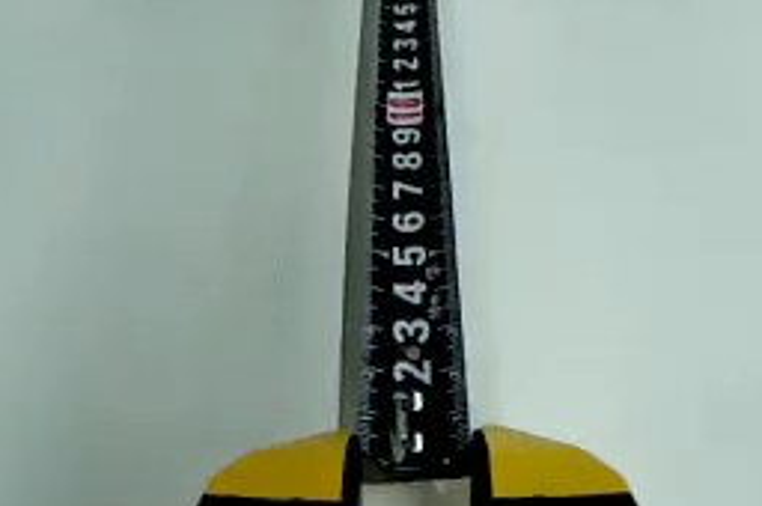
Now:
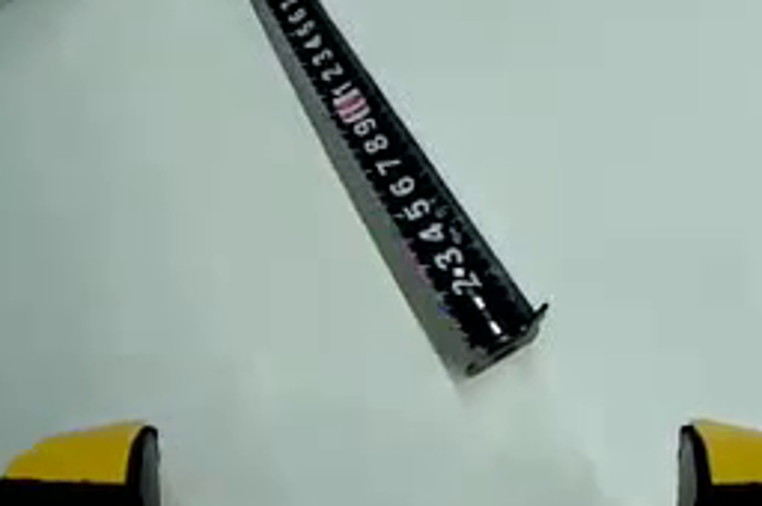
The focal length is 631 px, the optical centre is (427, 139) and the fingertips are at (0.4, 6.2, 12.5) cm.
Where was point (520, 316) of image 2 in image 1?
[451, 443]
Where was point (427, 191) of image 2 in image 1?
[431, 240]
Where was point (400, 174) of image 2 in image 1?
[413, 206]
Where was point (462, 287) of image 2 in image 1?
[406, 373]
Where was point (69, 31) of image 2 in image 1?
out of view
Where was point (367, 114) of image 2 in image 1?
[417, 123]
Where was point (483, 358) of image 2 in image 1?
[384, 468]
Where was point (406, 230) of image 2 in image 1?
[381, 275]
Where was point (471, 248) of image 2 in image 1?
[444, 331]
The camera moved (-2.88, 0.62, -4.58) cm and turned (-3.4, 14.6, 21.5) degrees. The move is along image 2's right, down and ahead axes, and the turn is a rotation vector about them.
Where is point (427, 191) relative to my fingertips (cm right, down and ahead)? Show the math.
In image 1: (431, 240)
Lens distortion: small
With the camera's turn undone = (431, 240) rotated by (3.4, -14.6, -21.5) degrees = (302, 226)
Disparity in x = 302 - 427 = -125 px
Pixels from centre = 302 - 427 = -125 px
Depth = (focal length * move right - pixels from centre * move ahead) / disparity = (631 * (-2.88) - (-125) * (-4.58)) / (-125) = (-1817.28 - 572.5) / (-125) = -2389.78 / (-125) = 19.1 cm
Right of the camera = (x - centre x) * depth / focal length = (427 - 427) * 19.1 / 631 = 0.0 cm
Down from the camera = (y - centre y) * depth / focal length = (191 - 139) * 19.1 / 631 = 1.6 cm
Offset = (right, down, depth) - fingertips = (0.0, 1.6, 19.1) - (0.4, 6.2, 12.5) = (-0.4, -4.6, 6.6) cm
Between the fingers? no
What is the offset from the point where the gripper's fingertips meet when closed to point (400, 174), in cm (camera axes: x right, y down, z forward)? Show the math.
In image 1: (413, 206)
Lens distortion: small
With the camera's turn undone = (413, 206) rotated by (3.4, -14.6, -21.5) degrees = (272, 202)
Disparity in x = 272 - 400 = -128 px
Pixels from centre = 272 - 427 = -155 px
Depth = (focal length * move right - pixels from centre * move ahead) / disparity = (631 * (-2.88) - (-155) * (-4.58)) / (-128) = (-1817.28 - 709.9) / (-128) = -2527.18 / (-128) = 19.7 cm
Right of the camera = (x - centre x) * depth / focal length = (400 - 427) * 19.7 / 631 = -0.8 cm
Down from the camera = (y - centre y) * depth / focal length = (174 - 139) * 19.7 / 631 = 1.1 cm
Offset = (right, down, depth) - fingertips = (-0.8, 1.1, 19.7) - (0.4, 6.2, 12.5) = (-1.2, -5.1, 7.2) cm
Between the fingers? no
